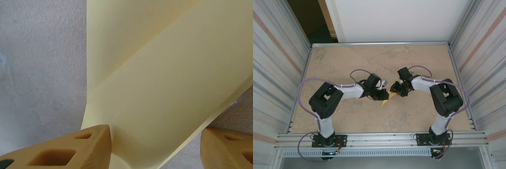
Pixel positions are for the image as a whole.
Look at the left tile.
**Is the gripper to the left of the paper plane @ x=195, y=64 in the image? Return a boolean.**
true

